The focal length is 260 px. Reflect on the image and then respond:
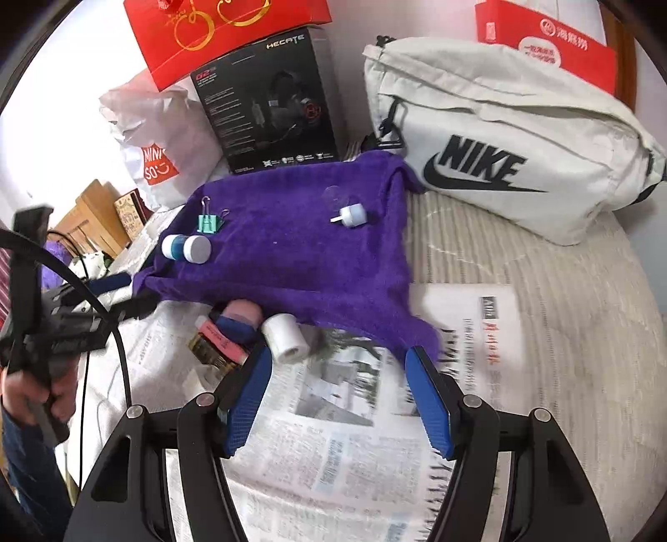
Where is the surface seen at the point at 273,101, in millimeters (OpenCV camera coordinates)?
(-98, -275, 307)

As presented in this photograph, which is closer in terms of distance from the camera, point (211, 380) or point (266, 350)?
point (266, 350)

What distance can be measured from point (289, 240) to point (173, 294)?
0.157 m

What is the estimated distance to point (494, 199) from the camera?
0.233 metres

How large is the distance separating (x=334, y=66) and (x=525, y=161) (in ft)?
1.133

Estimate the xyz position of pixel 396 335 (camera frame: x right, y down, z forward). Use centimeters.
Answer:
(4.1, 3.7, 17.5)

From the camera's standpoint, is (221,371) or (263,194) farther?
(263,194)

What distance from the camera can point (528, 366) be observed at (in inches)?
6.08

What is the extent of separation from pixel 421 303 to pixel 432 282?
2.7 centimetres

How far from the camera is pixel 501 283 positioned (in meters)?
0.206

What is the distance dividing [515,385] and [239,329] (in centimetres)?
22.6

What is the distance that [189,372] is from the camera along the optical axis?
215 mm

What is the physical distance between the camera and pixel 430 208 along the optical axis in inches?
11.12

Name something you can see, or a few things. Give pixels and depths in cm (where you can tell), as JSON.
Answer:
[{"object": "newspaper", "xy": [334, 438], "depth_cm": 16.0}, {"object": "pink-labelled box", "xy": [219, 336], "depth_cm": 21.9}, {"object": "striped bed cover", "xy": [563, 300]}]

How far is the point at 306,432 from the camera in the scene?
6.54 inches

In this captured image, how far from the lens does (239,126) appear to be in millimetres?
347

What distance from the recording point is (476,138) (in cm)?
19.8

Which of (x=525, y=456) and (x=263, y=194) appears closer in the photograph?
(x=525, y=456)
